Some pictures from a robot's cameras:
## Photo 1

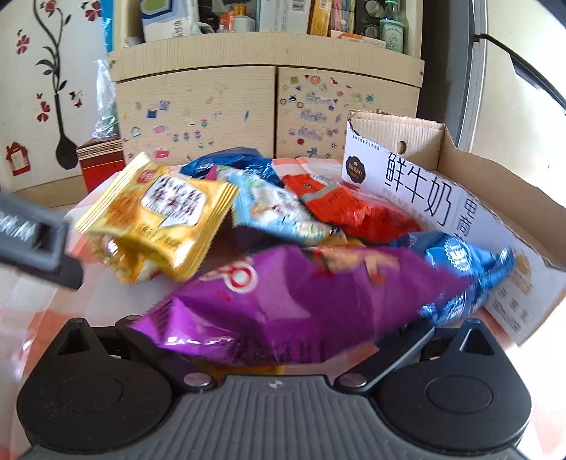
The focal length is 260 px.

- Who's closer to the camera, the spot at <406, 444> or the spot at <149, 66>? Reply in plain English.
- Looks like the spot at <406, 444>.
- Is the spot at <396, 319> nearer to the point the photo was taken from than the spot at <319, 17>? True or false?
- True
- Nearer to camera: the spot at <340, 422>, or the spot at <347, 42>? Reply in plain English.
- Going with the spot at <340, 422>.
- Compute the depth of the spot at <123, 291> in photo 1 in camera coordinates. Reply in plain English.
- Close to 172 millimetres.
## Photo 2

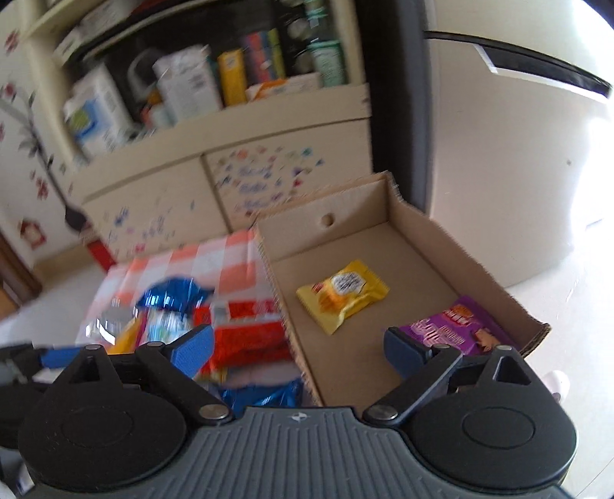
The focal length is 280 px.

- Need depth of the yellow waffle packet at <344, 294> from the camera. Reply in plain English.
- About 301 millimetres from the camera.
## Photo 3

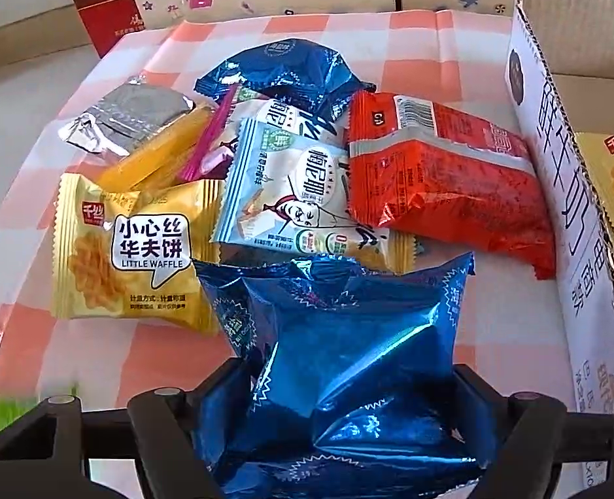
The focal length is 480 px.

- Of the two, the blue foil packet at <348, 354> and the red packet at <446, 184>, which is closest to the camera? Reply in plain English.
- the blue foil packet
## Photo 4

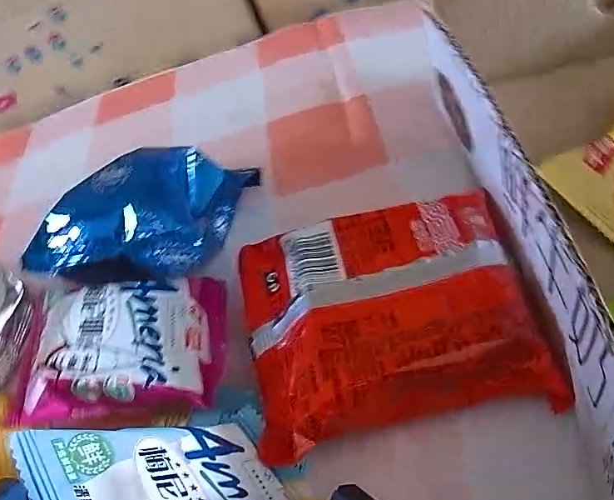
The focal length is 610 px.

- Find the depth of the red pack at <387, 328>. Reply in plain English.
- About 194 millimetres from the camera.
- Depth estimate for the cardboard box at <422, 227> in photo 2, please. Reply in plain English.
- About 321 millimetres from the camera.
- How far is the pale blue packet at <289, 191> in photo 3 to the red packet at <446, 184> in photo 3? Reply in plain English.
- 67 millimetres
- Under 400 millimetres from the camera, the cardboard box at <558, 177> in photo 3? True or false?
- True
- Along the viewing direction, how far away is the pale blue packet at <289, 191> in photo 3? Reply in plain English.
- 206 millimetres, roughly.
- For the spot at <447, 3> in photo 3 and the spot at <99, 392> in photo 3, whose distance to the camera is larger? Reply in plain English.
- The spot at <447, 3> in photo 3 is the more distant one.
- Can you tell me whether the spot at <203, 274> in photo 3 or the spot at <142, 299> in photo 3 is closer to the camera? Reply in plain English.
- Looks like the spot at <203, 274> in photo 3.
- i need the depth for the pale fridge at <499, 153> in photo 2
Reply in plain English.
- Estimated at 329 millimetres.
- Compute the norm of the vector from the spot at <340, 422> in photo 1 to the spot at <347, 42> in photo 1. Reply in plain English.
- They're about 449 millimetres apart.
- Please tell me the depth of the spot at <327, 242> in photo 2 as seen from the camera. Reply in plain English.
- That's 387 millimetres.
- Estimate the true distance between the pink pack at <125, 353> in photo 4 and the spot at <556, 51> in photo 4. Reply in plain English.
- roughly 230 millimetres
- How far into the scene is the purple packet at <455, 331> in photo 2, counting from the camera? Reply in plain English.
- Maybe 224 millimetres.
